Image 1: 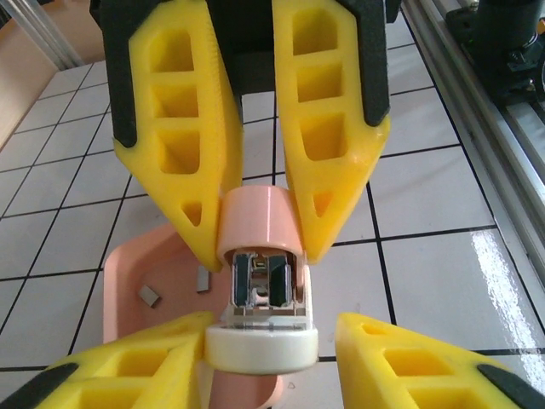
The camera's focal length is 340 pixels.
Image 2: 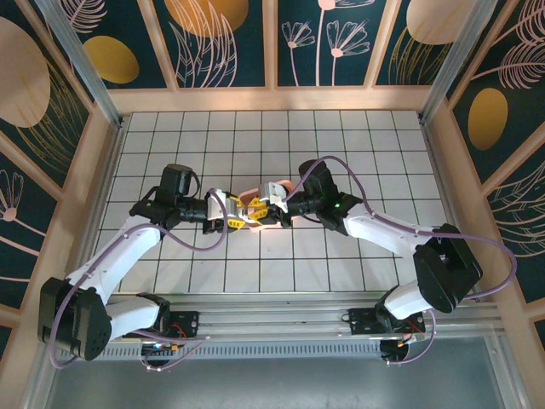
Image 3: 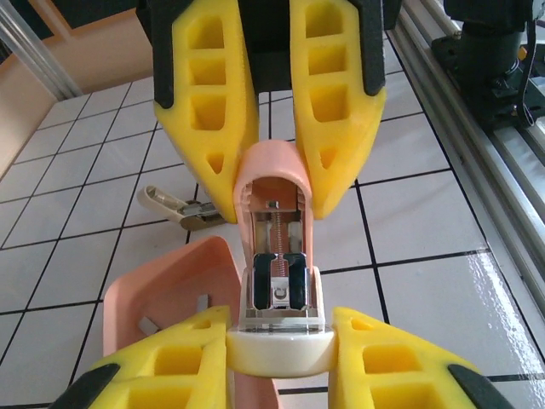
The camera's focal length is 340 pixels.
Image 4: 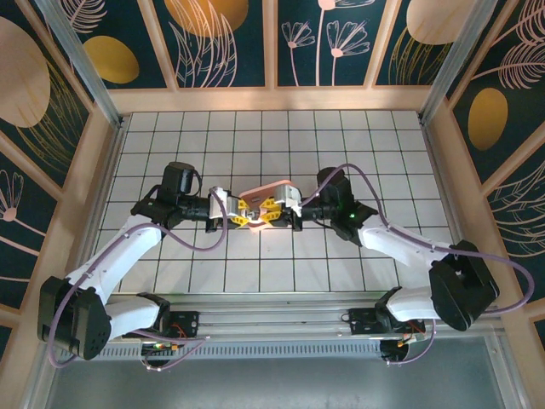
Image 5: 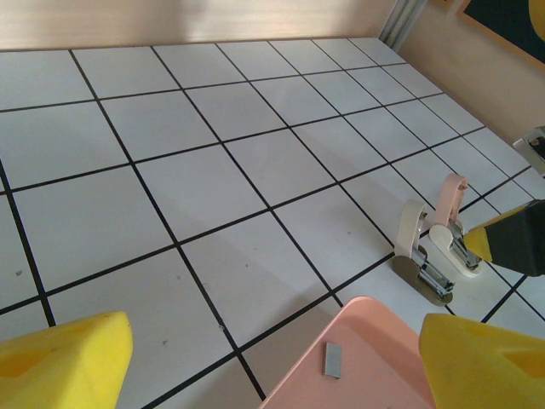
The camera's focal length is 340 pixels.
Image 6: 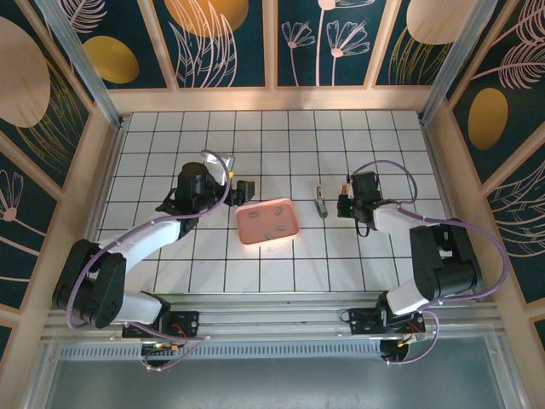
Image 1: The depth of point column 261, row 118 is 45 centimeters.
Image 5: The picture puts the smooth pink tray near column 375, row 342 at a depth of 27 centimeters.
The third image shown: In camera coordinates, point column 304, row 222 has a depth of 9 centimeters.
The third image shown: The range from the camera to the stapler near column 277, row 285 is 9 centimeters.
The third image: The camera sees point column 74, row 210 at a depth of 49 centimeters.
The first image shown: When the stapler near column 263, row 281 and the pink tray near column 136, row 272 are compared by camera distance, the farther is the pink tray.
